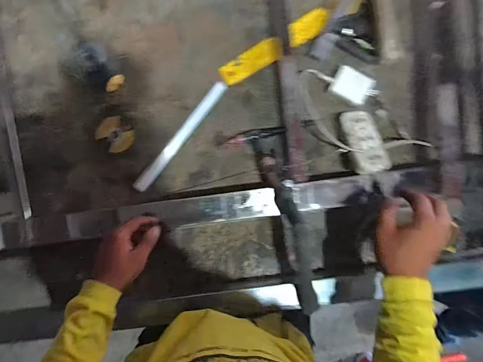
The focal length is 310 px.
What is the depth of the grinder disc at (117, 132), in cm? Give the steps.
Edge pixels: (101, 120), (130, 147)
Physical size ≈ 7.7 cm
Size in pixels = sqrt((130 - 101)^2 + (147 - 120)^2) = 40 px
Distance = focal length * physical size / size in pixels = 310 * 7.7 / 40 = 59.7 cm
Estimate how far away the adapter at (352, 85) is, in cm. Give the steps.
Edge pixels: (335, 75), (371, 95)
Physical size ≈ 7.6 cm
Size in pixels = sqrt((371 - 335)^2 + (95 - 75)^2) = 41 px
Distance = focal length * physical size / size in pixels = 310 * 7.6 / 41 = 57.5 cm
